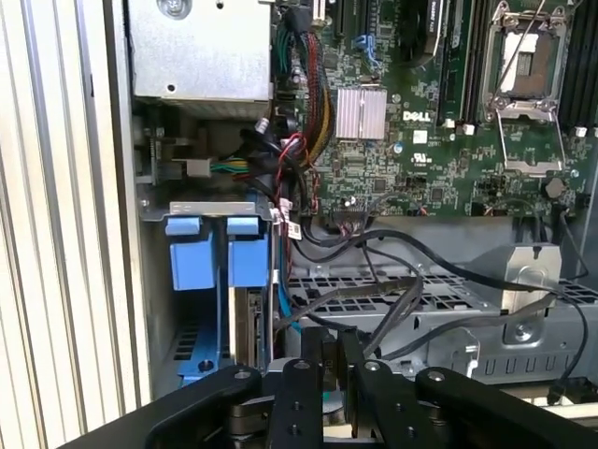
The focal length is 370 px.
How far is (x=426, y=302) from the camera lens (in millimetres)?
306

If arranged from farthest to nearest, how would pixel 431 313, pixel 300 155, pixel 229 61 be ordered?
1. pixel 431 313
2. pixel 300 155
3. pixel 229 61

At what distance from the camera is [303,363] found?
0.111 metres

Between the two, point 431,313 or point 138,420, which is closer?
point 138,420

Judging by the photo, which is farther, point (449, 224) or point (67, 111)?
point (449, 224)

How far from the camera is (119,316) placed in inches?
13.90

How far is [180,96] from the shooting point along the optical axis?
171mm

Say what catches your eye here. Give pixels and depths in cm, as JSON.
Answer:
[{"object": "green motherboard", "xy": [448, 122], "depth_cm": 31.9}]

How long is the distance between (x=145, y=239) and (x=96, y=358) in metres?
0.235

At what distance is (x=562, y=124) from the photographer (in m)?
0.349

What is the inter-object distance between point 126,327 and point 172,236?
8.36 inches

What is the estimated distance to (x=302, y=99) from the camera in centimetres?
31.6

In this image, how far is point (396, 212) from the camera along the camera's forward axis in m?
0.351

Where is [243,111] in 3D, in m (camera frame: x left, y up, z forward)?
(0.033, 0.072, 0.225)

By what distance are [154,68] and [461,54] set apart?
0.828 ft

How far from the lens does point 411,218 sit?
0.365 meters

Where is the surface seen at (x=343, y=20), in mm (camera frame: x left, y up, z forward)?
(-37, 170, 299)

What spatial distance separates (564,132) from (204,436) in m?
0.410
